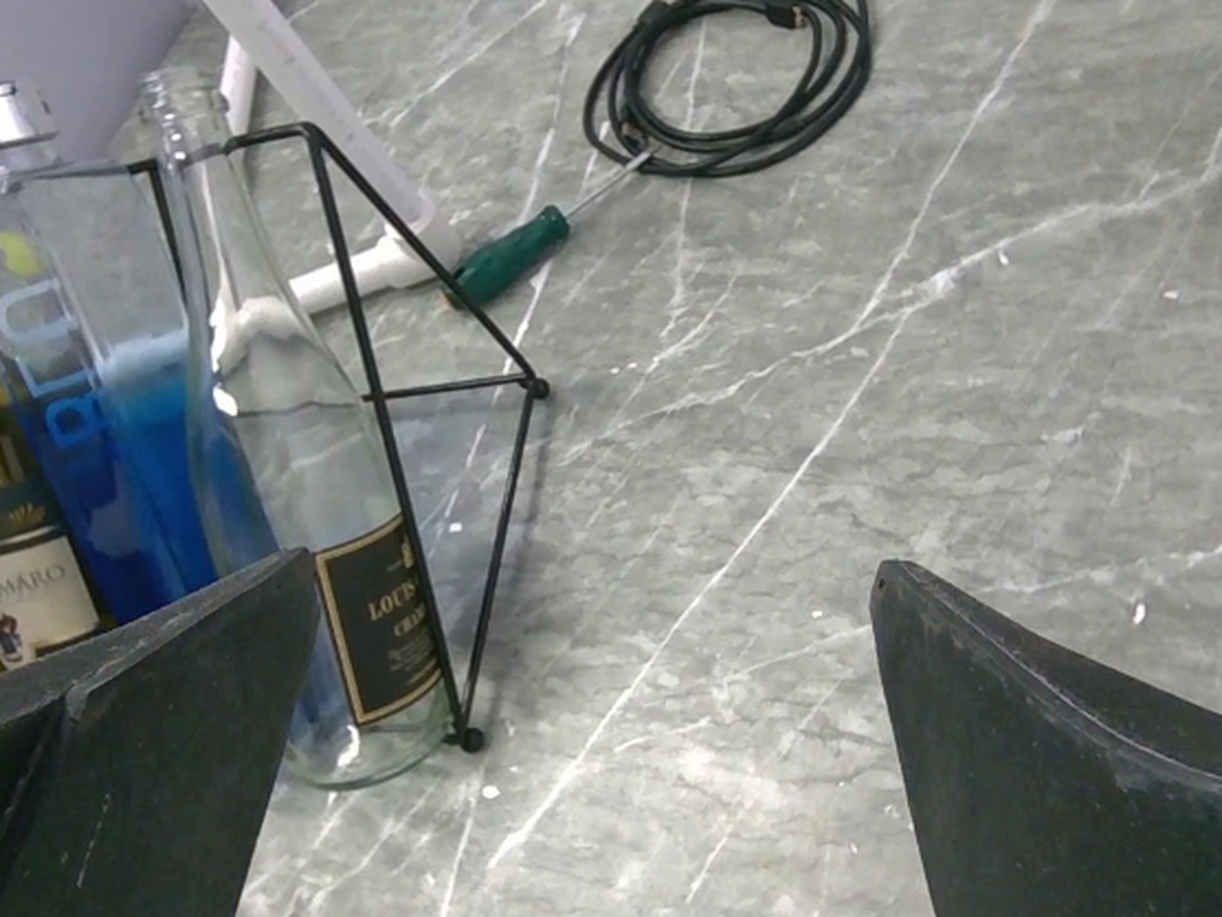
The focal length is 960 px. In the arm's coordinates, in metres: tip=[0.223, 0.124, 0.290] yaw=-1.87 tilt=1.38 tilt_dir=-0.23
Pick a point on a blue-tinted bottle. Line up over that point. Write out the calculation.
Blue-tinted bottle: at (56, 253)
Spot straight below the gripper: (874, 821)
Error right in the image ≈ -0.268 m
Error up in the image ≈ 0.201 m
Image right, in the arm's axes = (cos(yaw), sin(yaw)) = (cos(-1.87), sin(-1.87)) = (-0.295, -0.956)
Image up, in the arm's axes = (-sin(yaw), cos(yaw)) = (0.956, -0.295)
Move = error right × image right + error up × image up = -0.268 × (-0.295, -0.956) + 0.201 × (0.956, -0.295) = (0.271, 0.197) m
Target = tip + move = (0.223, 0.124) + (0.271, 0.197) = (0.494, 0.321) m
Distance to move = √(0.271² + 0.197²) = 0.335 m
Lined up already (within 0.02 m)? 0.335 ≥ 0.02, so no
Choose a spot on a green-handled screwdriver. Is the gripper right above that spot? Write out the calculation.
Green-handled screwdriver: at (502, 262)
Spot straight below the gripper: (874, 821)
Error right in the image ≈ -0.177 m
Error up in the image ≈ 0.320 m
Image right, in the arm's axes = (cos(yaw), sin(yaw)) = (cos(-1.87), sin(-1.87)) = (-0.295, -0.956)
Image up, in the arm's axes = (-sin(yaw), cos(yaw)) = (0.956, -0.295)
Move = error right × image right + error up × image up = -0.177 × (-0.295, -0.956) + 0.320 × (0.956, -0.295) = (0.358, 0.075) m
Target = tip + move = (0.223, 0.124) + (0.358, 0.075) = (0.581, 0.199) m
Distance to move = √(0.358² + 0.075²) = 0.366 m
Lined up (within 0.02 m)? 0.366 ≥ 0.02, so no
